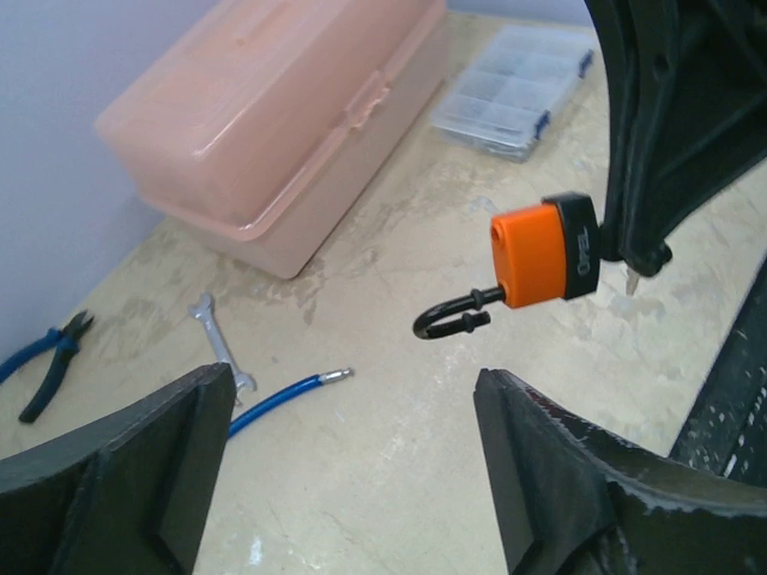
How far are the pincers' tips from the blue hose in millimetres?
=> 393 millimetres
